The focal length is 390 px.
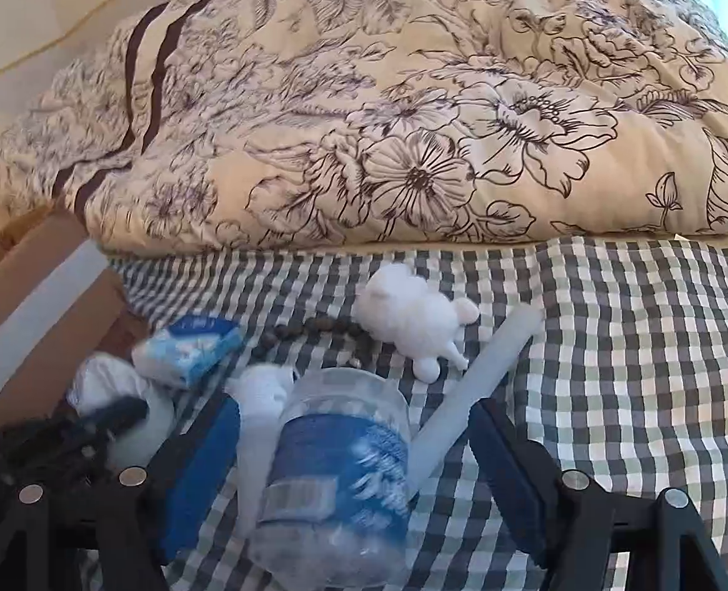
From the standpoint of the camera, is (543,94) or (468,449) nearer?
(468,449)

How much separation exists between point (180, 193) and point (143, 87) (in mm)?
427

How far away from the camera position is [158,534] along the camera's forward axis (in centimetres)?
5.6

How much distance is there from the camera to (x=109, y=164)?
0.51 metres

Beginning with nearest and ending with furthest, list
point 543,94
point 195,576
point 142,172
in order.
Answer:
point 195,576
point 543,94
point 142,172

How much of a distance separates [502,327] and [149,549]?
219 mm

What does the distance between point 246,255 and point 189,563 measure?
0.27 meters

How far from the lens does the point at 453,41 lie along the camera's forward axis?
0.37 meters

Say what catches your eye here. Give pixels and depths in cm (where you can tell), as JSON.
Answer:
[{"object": "floral duvet", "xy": [418, 117], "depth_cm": 30.0}, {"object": "checked cloth", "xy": [637, 379], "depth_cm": 18.1}, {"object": "bed", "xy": [720, 378]}, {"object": "white plush", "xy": [412, 317], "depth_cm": 22.5}, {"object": "clear jar", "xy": [344, 473]}, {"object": "white tube", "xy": [481, 373], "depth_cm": 21.2}]

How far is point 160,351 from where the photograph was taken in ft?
0.77

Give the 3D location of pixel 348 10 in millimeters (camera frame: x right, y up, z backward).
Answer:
(-20, 427, -462)

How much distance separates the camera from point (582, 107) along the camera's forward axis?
0.25 metres

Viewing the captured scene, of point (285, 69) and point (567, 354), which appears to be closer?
point (567, 354)

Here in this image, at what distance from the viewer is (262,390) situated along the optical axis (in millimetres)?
205

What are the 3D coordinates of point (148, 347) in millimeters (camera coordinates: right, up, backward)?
(-151, -36, -239)

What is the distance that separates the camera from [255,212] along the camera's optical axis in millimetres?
335

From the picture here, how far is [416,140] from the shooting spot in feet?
0.95

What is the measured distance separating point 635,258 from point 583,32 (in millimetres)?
228
